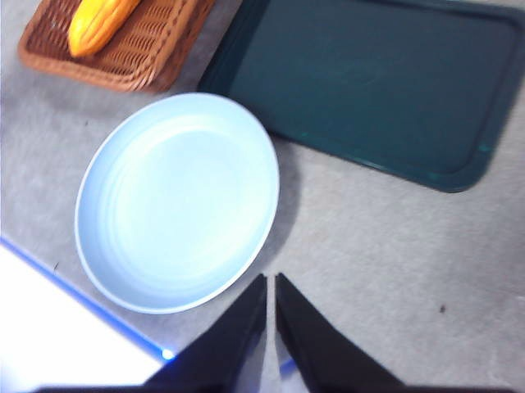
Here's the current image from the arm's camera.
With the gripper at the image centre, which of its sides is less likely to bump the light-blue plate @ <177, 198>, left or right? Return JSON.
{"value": "right"}
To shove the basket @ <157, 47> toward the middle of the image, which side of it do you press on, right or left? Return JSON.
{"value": "left"}
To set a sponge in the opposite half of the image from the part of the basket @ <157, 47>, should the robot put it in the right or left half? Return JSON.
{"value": "right"}
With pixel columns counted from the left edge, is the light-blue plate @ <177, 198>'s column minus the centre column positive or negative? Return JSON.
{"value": "negative"}
